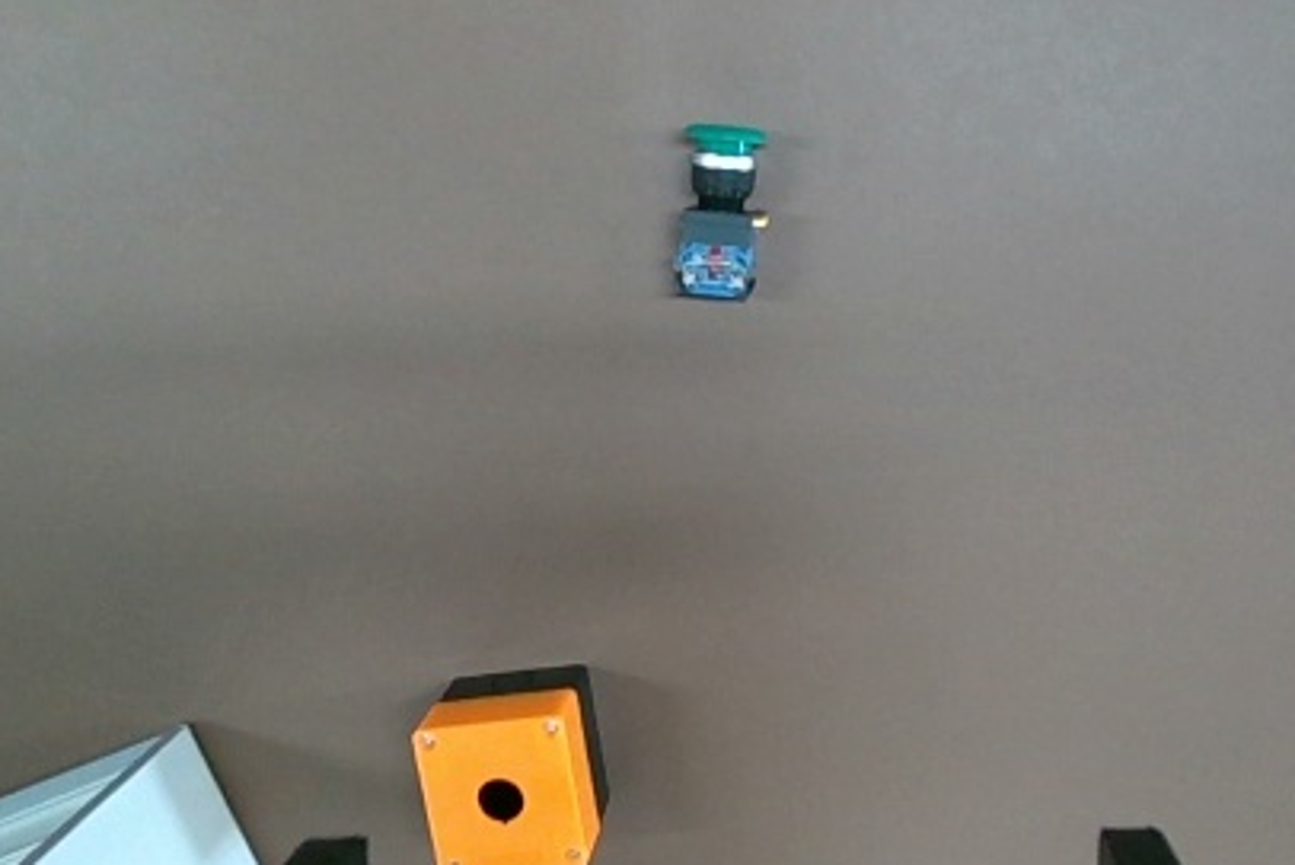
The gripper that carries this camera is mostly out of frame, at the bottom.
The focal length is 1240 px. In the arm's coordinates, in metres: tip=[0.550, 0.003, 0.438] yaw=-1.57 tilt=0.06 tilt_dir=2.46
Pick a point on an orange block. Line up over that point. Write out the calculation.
Orange block: at (508, 764)
Going straight down, the gripper lands at: (820, 378)
Error right in the image ≈ -0.146 m
Error up in the image ≈ -0.171 m
Image right, in the arm's axes = (cos(yaw), sin(yaw)) = (cos(-1.57), sin(-1.57)) = (0.001, -1.000)
Image up, in the arm's axes = (-sin(yaw), cos(yaw)) = (1.000, 0.001)
Move = error right × image right + error up × image up = -0.146 × (0.001, -1.000) + (-0.171) × (1.000, 0.001) = (-0.171, 0.146) m
New position = tip + move = (0.550, 0.003) + (-0.171, 0.146) = (0.379, 0.149) m
Length of the move = √((-0.171)² + 0.146²) = 0.225 m
Already lined up (within 0.02 m)? 0.225 ≥ 0.02, so no
